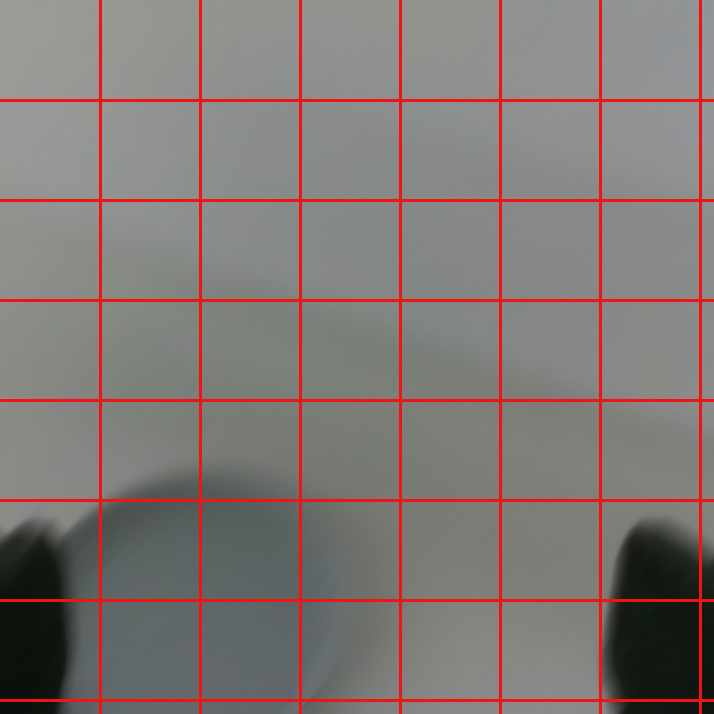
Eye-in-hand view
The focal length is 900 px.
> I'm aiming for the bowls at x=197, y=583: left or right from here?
left
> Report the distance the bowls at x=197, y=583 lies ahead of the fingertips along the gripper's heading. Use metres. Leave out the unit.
0.362
